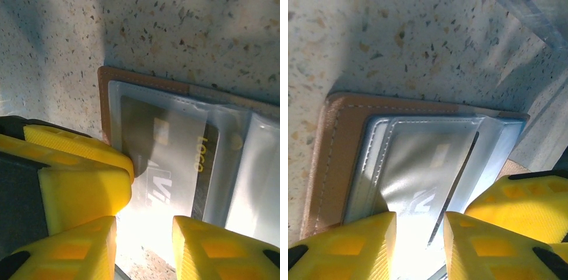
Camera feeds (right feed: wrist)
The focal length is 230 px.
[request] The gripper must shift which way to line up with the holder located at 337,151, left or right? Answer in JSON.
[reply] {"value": "left"}
